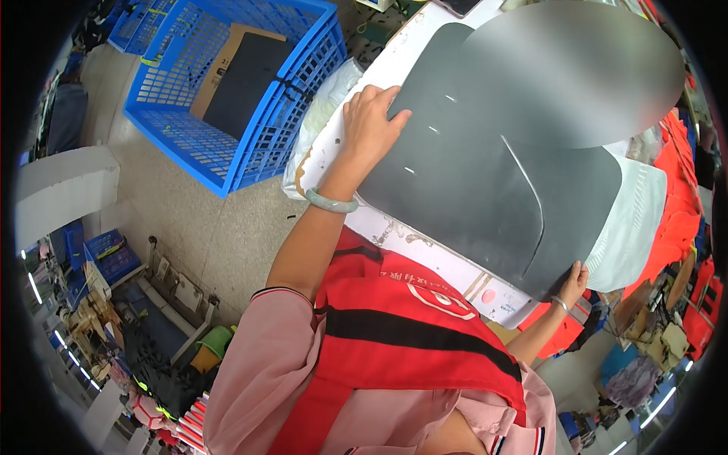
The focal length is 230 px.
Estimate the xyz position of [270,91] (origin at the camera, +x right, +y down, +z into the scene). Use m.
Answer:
(-0.261, -0.335, 0.475)

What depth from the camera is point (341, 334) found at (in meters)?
0.204

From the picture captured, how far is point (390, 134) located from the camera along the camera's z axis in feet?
0.979

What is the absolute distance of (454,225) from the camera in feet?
1.281

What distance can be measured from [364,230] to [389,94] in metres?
0.227

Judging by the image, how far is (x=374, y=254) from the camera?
0.433 meters

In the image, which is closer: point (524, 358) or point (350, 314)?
point (350, 314)

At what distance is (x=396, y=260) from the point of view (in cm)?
39.1

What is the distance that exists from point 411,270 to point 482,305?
0.203 metres

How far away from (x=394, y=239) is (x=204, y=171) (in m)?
0.590

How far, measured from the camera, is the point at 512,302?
0.442 meters

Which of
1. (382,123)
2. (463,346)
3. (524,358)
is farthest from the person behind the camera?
(524,358)

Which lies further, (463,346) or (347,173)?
(347,173)

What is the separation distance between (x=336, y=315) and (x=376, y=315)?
4.1 centimetres

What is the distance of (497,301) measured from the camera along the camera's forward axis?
1.444 ft

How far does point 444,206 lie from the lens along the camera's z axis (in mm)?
381

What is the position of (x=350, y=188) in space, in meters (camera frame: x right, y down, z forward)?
(-0.031, -0.046, 0.301)

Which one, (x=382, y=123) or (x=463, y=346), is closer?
(x=463, y=346)

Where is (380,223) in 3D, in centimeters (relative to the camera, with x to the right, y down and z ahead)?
(1.1, -0.2, 39.9)

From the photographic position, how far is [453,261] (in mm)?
415

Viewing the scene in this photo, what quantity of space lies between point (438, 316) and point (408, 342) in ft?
0.192

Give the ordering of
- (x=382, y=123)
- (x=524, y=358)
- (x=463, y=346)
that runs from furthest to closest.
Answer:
1. (x=524, y=358)
2. (x=382, y=123)
3. (x=463, y=346)

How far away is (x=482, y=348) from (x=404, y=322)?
98 millimetres
